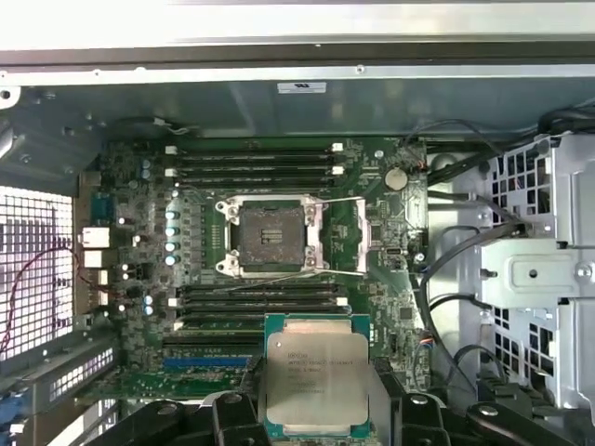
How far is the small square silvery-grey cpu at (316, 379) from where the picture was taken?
around 0.154 metres

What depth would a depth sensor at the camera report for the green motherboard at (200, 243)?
around 0.333 metres

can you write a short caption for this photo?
a gripper holds a cpu over the motherboard inside an open computer case.

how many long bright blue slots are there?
there's one long bright blue slot.

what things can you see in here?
there's a green motherboard with a cpu socket, memory slots and a coin battery, plus a cpu in black gripper fingers, some cables and a metal case.

